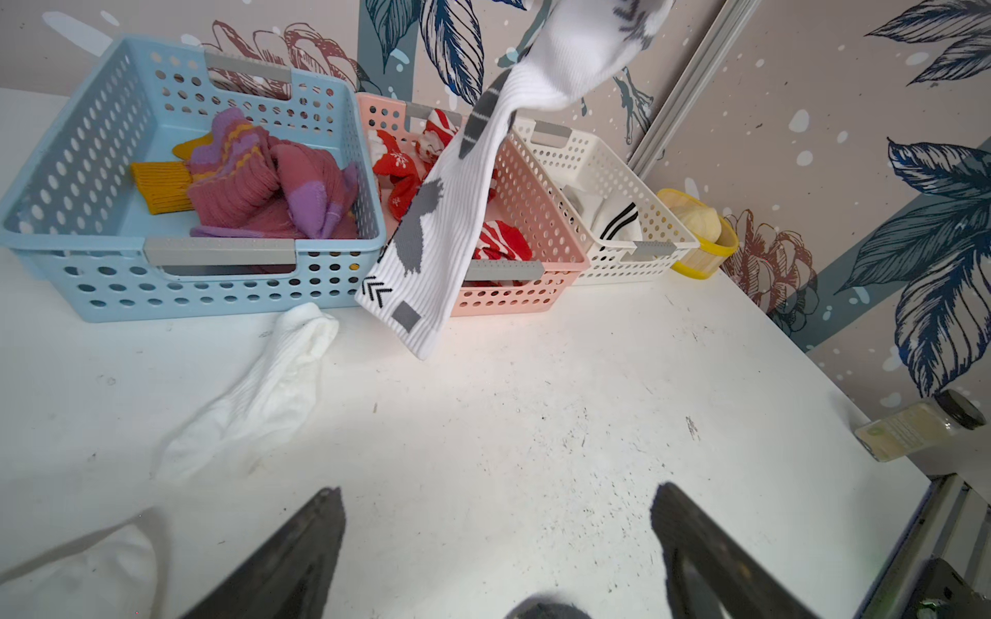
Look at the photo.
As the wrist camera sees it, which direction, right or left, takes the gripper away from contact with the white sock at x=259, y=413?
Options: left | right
right
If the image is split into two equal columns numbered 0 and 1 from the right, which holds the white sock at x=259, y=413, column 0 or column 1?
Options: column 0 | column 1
column 1
